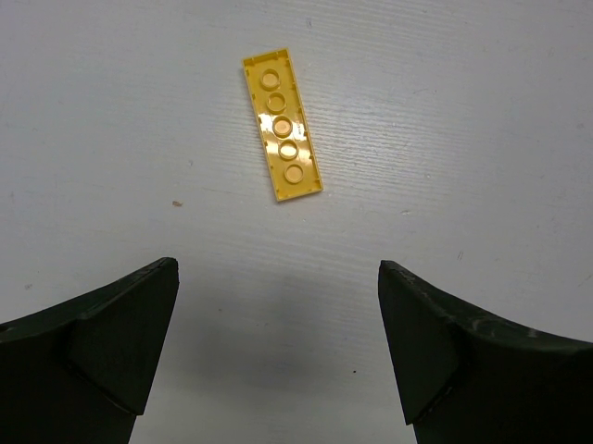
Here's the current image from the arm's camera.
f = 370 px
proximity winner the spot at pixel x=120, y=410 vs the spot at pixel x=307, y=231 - The spot at pixel x=120, y=410.
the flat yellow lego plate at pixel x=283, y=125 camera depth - 23.9 centimeters.
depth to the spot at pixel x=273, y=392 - 25.6 centimeters.
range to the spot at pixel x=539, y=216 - 25.1 centimeters.
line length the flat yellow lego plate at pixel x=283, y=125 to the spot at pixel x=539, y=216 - 18.9 centimeters.
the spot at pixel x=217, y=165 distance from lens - 24.9 centimeters.
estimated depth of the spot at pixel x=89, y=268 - 25.2 centimeters.
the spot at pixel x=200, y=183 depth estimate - 25.0 centimeters.
